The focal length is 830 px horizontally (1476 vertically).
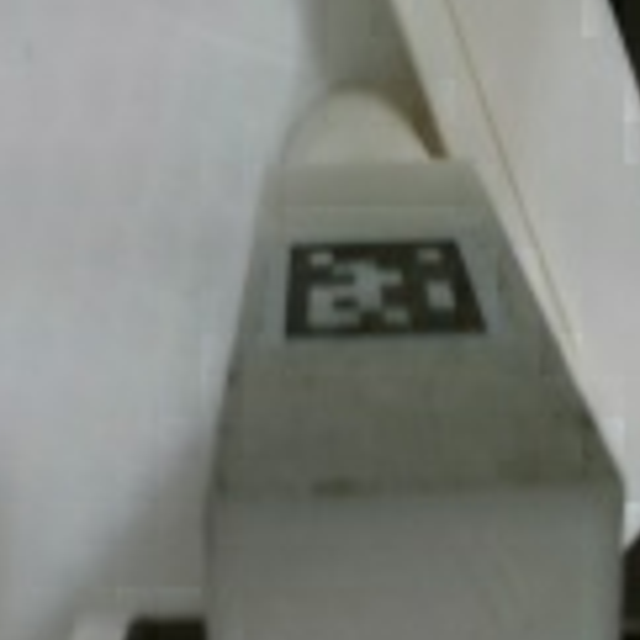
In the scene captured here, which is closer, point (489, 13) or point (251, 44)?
point (489, 13)

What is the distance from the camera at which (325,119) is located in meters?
0.152

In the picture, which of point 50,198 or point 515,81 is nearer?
point 515,81

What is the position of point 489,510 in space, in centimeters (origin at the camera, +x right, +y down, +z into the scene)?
(1.2, 0.8, 6.1)

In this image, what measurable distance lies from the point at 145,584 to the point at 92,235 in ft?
0.135

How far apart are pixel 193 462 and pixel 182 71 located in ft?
0.143

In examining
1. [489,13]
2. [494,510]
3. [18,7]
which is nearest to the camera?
[494,510]

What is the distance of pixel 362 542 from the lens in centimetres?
6.1

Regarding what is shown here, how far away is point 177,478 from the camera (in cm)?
16.7

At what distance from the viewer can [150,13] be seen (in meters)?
0.154

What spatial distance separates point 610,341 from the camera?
0.136 metres

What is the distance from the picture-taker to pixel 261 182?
159mm

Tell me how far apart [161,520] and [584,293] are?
8.6 cm

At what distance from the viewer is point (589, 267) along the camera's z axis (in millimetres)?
134

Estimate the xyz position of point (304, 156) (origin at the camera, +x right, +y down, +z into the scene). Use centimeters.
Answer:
(-0.3, -1.7, 15.1)

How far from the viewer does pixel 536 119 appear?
13.0 centimetres

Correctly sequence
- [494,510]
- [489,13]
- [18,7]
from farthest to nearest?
[18,7] → [489,13] → [494,510]

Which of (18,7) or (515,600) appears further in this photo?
(18,7)

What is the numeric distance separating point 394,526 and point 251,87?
0.102 m

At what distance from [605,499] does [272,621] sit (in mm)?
25

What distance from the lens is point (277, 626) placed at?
61mm

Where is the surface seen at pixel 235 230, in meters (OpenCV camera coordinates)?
(-0.016, -0.010, 0.160)
